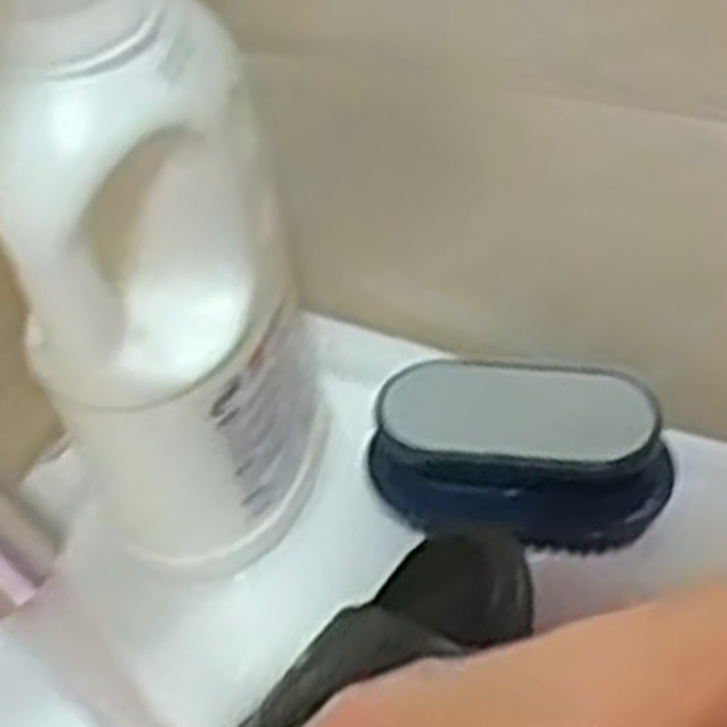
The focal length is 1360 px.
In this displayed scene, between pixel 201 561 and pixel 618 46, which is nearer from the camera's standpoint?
pixel 618 46

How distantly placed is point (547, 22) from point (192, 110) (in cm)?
11.9

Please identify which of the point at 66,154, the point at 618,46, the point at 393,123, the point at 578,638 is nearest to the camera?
the point at 578,638

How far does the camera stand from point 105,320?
409 millimetres

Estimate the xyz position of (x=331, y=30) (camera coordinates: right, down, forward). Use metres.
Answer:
(-0.011, -0.114, 0.464)

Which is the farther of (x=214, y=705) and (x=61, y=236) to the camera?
(x=214, y=705)

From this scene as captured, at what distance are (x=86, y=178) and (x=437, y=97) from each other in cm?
13.7

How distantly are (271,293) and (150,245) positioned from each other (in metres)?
0.052

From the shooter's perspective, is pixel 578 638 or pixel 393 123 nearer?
pixel 578 638

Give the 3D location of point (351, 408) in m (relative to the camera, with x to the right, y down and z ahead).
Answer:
(-0.005, 0.018, 0.561)

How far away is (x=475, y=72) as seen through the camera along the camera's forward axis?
0.452 meters

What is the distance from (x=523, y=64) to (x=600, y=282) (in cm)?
9.7

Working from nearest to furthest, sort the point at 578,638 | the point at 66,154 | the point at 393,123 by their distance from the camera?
the point at 578,638, the point at 66,154, the point at 393,123

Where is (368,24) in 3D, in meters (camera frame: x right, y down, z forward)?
(0.002, -0.114, 0.456)

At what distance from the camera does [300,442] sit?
1.667 ft

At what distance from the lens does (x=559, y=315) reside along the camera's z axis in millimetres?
523

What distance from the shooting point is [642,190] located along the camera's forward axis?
18.30 inches

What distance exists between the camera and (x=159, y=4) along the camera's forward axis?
384mm

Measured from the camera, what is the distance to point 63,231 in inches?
15.29

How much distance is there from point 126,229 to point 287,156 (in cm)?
12.5

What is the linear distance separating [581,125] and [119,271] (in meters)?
0.161

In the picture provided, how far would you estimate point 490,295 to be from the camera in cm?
53.0

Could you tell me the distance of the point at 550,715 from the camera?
282 mm
